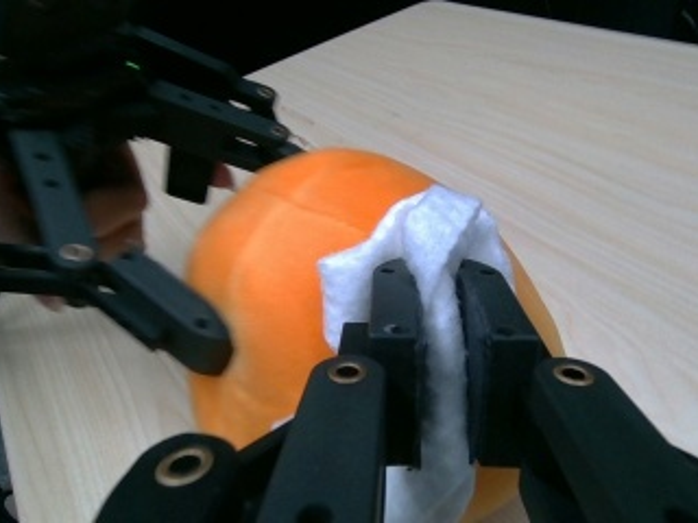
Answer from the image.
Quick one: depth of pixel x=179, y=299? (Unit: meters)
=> 0.12 meters
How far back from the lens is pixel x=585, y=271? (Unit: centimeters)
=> 25 centimeters
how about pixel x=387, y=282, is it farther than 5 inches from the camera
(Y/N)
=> N
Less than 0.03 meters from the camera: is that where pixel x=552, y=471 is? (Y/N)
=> N
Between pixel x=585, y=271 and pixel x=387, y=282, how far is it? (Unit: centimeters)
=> 20 centimeters
